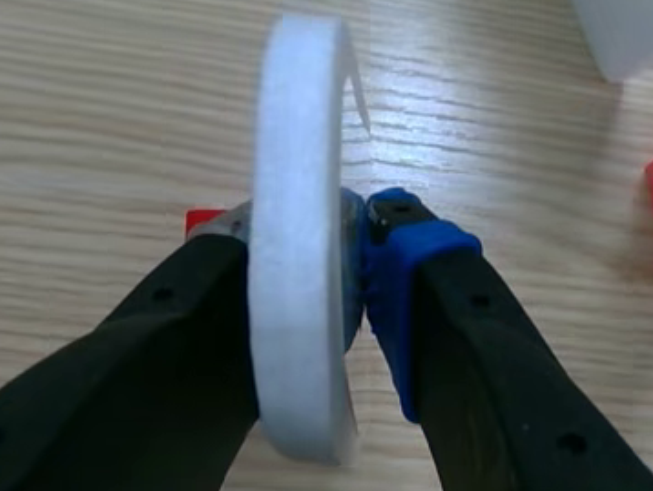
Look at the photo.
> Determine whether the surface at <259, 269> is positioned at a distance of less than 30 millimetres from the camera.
no
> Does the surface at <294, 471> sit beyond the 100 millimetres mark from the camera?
yes
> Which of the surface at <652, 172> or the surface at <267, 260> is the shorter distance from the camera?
surface at <267, 260>
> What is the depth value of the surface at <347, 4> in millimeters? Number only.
185
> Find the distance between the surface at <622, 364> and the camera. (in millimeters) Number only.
167
